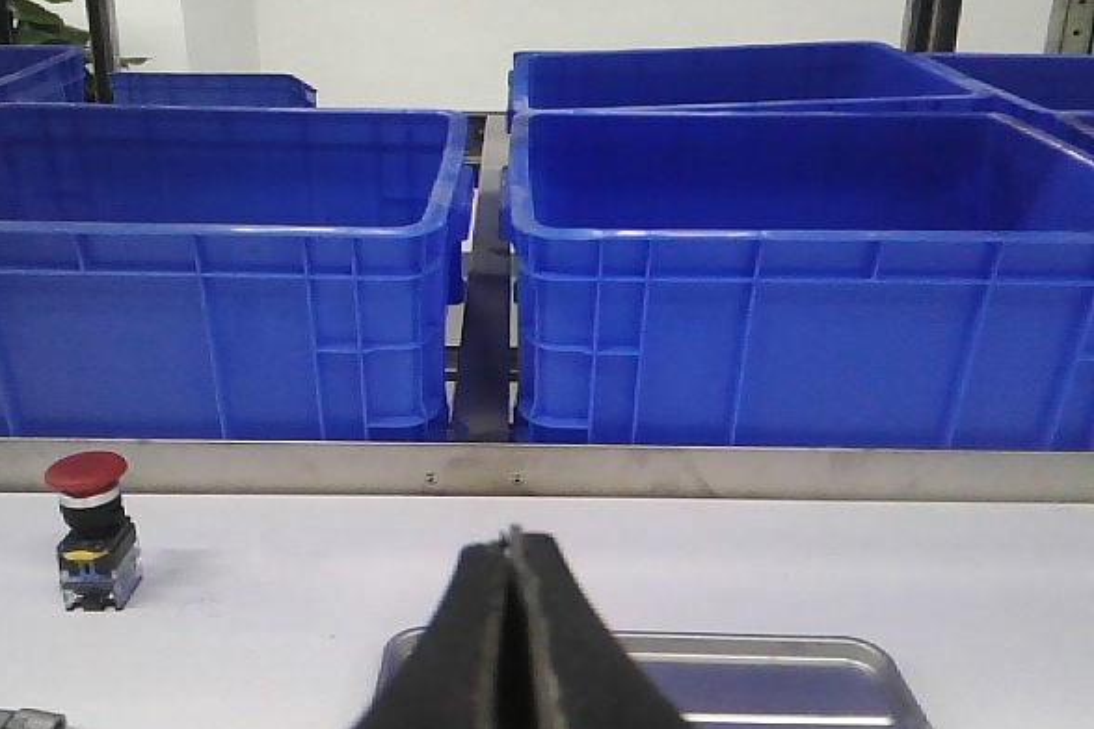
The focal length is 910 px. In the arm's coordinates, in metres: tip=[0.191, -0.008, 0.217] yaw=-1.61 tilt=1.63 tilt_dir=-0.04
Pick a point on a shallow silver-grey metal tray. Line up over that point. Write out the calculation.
Shallow silver-grey metal tray: at (819, 715)
Going straight down, the gripper lands: below the image
Gap right in the image: about 0.126 m
Gap up in the image: about 0.234 m
Image right, in the arm's axes = (cos(yaw), sin(yaw)) = (cos(-1.61), sin(-1.61)) = (-0.039, -0.999)
Image up, in the arm's axes = (-sin(yaw), cos(yaw)) = (0.999, -0.039)
Move = gap right * image right + gap up * image up = 0.126 * (-0.039, -0.999) + 0.234 * (0.999, -0.039) = (0.229, -0.135) m
Goal = tip + move = (0.191, -0.008) + (0.229, -0.135) = (0.420, -0.143) m
Length of the move = sqrt(0.229^2 + (-0.135)^2) = 0.266 m
Lined up before the move (within 0.02 m)? 0.266 >= 0.02, so no
